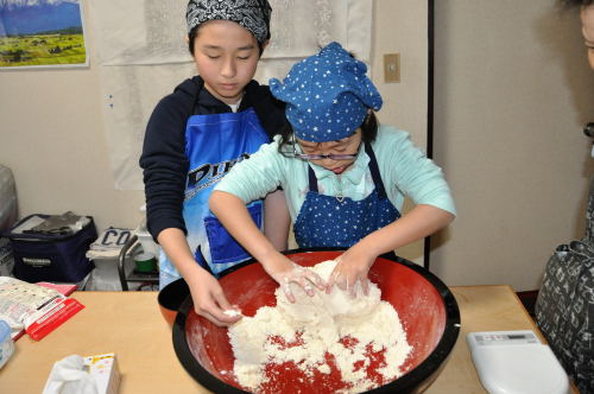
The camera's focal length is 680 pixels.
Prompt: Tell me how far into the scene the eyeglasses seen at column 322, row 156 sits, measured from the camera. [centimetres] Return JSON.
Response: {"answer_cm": 124.0}

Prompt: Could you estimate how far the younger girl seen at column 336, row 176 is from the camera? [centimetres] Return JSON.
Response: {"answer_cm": 130.5}

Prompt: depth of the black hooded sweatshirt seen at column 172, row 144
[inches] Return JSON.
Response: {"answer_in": 52.3}

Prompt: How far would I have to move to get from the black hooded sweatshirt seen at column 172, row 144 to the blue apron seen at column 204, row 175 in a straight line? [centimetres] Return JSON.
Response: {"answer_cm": 9.5}

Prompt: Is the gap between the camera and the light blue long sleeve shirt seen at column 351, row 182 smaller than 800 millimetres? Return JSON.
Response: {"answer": false}

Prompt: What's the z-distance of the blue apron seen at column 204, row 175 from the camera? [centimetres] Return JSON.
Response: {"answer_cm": 137.5}

